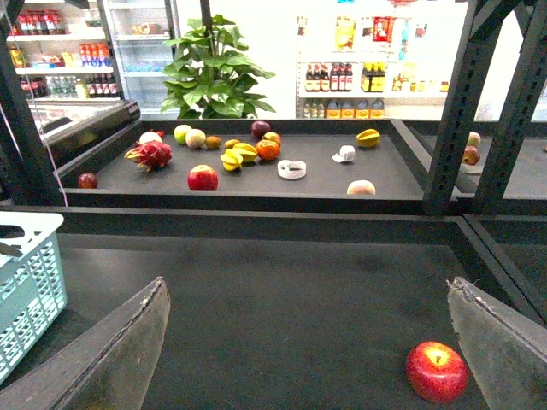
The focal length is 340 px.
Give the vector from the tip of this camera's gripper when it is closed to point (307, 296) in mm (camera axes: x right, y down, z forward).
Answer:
(60, 158, 597)

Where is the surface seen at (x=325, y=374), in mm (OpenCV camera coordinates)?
(83, 270, 553)

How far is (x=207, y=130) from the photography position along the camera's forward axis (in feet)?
5.48

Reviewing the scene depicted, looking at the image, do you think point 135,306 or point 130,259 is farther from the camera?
point 130,259

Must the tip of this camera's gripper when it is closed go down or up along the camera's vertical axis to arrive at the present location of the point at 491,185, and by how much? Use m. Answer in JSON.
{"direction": "up", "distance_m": 0.079}

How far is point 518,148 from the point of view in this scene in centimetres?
76.8

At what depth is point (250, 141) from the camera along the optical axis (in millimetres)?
1538

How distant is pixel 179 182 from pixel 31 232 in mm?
643

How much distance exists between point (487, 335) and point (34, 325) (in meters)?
0.71

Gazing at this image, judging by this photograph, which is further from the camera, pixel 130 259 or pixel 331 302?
pixel 130 259

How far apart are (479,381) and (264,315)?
602mm

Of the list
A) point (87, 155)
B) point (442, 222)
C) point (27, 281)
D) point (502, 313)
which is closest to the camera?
point (502, 313)

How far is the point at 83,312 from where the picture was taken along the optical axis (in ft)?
2.21

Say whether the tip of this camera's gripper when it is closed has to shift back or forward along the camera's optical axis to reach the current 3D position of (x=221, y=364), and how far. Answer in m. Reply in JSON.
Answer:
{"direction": "forward", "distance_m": 0.475}

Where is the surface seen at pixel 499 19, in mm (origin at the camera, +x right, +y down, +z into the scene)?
(393, -332, 588)

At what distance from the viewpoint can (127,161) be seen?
1.37 m

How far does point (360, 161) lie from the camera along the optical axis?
128.5 cm

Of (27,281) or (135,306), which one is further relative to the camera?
(27,281)

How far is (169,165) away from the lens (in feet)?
4.31

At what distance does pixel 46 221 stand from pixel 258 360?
0.44m

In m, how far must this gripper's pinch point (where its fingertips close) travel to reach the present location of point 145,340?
0.04

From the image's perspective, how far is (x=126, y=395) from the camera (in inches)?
3.06

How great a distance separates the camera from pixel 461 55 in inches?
26.20

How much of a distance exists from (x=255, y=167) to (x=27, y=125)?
0.70m

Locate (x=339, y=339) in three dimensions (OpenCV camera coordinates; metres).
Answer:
(0.118, 0.234, 0.609)

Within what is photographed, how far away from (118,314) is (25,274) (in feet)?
1.94

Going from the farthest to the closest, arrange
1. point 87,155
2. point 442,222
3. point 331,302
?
point 87,155
point 442,222
point 331,302
